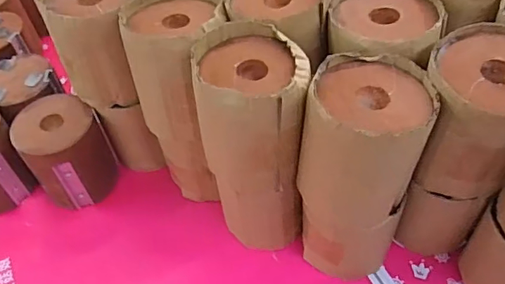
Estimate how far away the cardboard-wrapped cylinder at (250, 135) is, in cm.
42.6
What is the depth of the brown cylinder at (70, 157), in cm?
51.3
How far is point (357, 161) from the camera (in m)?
0.360
